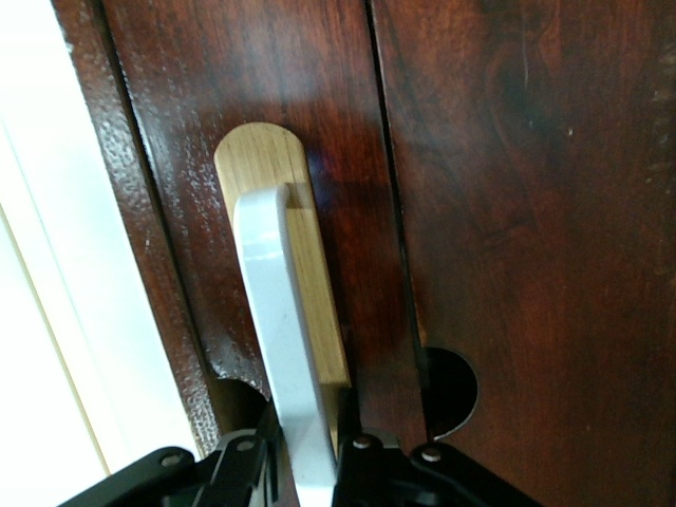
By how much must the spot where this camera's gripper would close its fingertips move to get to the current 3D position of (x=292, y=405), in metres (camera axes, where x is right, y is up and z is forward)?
(-0.003, 0.008, -0.038)

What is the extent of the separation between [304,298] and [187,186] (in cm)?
5.5

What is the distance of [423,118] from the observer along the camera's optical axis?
13.2 centimetres

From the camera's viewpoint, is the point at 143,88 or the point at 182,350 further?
the point at 182,350

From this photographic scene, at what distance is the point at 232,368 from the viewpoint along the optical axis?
159 millimetres

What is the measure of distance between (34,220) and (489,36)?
0.164 m

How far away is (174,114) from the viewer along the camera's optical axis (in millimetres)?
132

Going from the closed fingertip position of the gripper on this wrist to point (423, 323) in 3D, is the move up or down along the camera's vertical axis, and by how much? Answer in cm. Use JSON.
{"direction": "up", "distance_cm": 2.9}

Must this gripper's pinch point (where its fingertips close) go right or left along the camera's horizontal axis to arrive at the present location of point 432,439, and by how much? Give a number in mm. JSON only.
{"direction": "right", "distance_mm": 49}

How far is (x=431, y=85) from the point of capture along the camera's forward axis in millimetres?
129

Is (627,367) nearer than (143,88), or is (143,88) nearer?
(143,88)

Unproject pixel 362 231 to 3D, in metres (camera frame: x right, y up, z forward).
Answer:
(0.007, 0.010, 0.142)

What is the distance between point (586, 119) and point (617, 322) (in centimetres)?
7.6

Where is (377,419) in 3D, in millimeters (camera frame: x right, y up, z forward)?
(14, -64, 163)

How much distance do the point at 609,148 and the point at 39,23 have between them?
0.608ft

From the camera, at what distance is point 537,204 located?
0.140 m

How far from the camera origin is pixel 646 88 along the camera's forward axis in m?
0.131

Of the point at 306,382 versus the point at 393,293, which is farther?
the point at 393,293

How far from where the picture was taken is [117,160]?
0.448 ft

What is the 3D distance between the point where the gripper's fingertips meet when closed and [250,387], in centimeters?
2.4

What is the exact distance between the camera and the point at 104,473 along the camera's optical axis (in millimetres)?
173

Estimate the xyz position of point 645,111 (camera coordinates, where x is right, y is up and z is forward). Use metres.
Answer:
(0.099, 0.048, 0.133)

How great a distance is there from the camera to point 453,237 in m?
0.143
